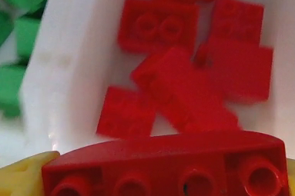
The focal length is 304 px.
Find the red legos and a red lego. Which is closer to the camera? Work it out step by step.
Red legos: at (189, 55), depth ≈ 18.5 cm
Red lego: at (166, 178), depth ≈ 7.3 cm
Comparison: 7.3 < 18.5
Closer: red lego
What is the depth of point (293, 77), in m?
0.15
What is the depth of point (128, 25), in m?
0.19
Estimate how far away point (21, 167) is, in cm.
8.1
